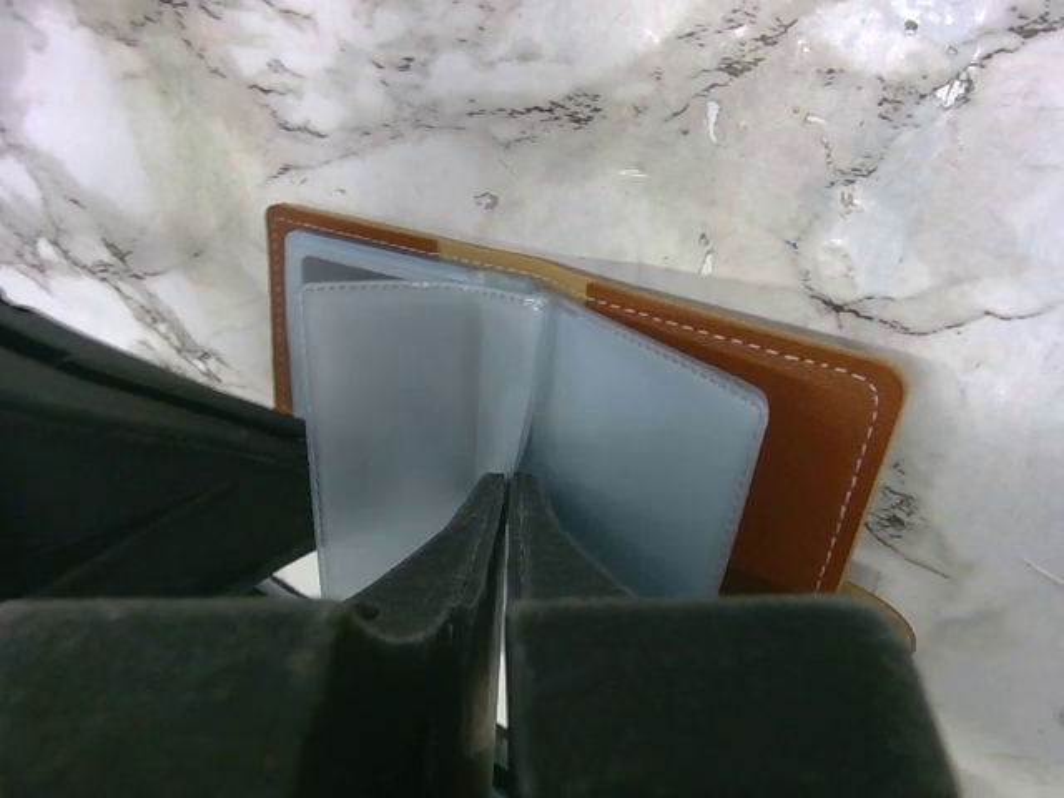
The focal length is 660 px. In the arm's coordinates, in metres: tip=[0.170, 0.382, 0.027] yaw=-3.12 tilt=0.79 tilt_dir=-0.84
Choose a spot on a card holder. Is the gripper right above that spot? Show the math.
Card holder: at (441, 383)
Going straight down, the gripper lands at: (538, 471)
Error right in the picture ≈ -0.013 m
Error up in the picture ≈ 0.024 m
Picture right, in the arm's axes = (cos(yaw), sin(yaw)) = (cos(-3.12), sin(-3.12)) = (-1.000, -0.022)
Picture up, in the arm's axes = (-sin(yaw), cos(yaw)) = (0.022, -1.000)
Move = error right × picture right + error up × picture up = -0.013 × (-1.000, -0.022) + 0.024 × (0.022, -1.000) = (0.014, -0.024) m
Goal = tip + move = (0.170, 0.382) + (0.014, -0.024) = (0.184, 0.358) m
Distance to move = √(0.014² + (-0.024)²) = 0.028 m
Lined up (within 0.02 m)? 0.028 ≥ 0.02, so no
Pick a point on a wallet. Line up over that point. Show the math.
Wallet: at (704, 444)
Going straight down, the gripper lands at: (538, 471)
Error right in the picture ≈ 0.047 m
Error up in the picture ≈ 0.023 m
Picture right, in the arm's axes = (cos(yaw), sin(yaw)) = (cos(-3.12), sin(-3.12)) = (-1.000, -0.022)
Picture up, in the arm's axes = (-sin(yaw), cos(yaw)) = (0.022, -1.000)
Move = error right × picture right + error up × picture up = 0.047 × (-1.000, -0.022) + 0.023 × (0.022, -1.000) = (-0.046, -0.024) m
Goal = tip + move = (0.170, 0.382) + (-0.046, -0.024) = (0.124, 0.358) m
Distance to move = √((-0.046)² + (-0.024)²) = 0.052 m
Lined up to begin with (within 0.02 m)? 0.052 ≥ 0.02, so no
